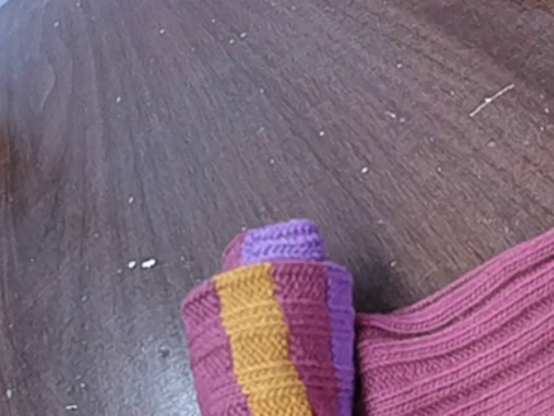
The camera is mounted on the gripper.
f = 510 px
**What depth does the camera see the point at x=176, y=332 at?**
Approximately 0.138 m

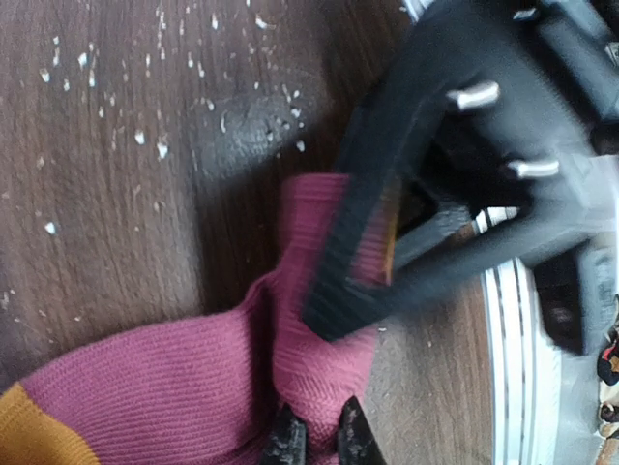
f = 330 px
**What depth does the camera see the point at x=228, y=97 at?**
Approximately 0.111 m

